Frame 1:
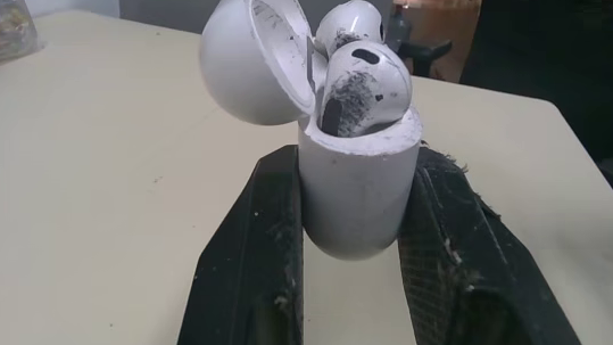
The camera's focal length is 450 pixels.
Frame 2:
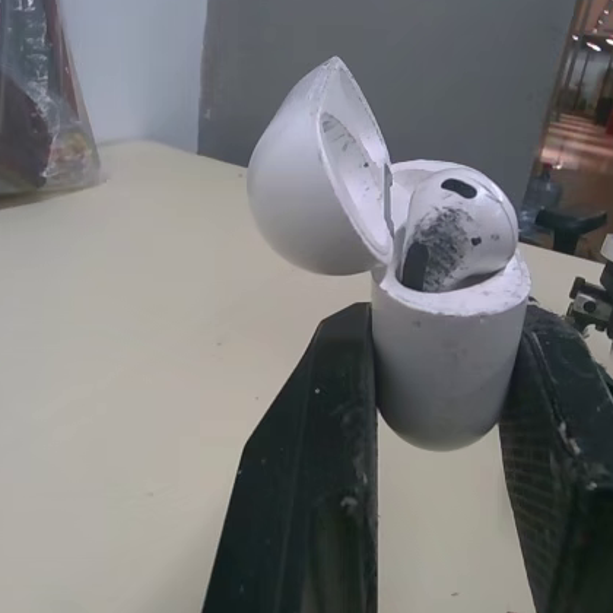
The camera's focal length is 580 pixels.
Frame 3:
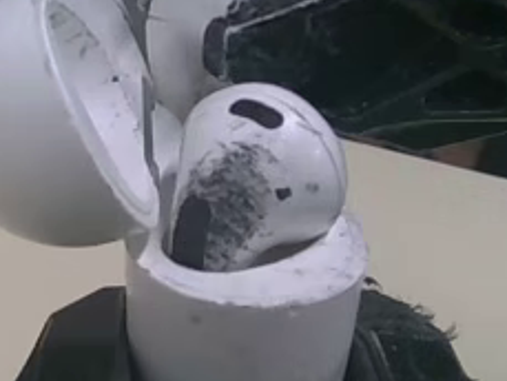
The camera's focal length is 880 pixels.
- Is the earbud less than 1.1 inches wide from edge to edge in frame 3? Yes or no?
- Yes.
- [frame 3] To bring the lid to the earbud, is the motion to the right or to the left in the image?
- Right.
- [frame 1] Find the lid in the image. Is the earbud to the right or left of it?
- Right.
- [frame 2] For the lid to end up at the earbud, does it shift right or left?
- Right.
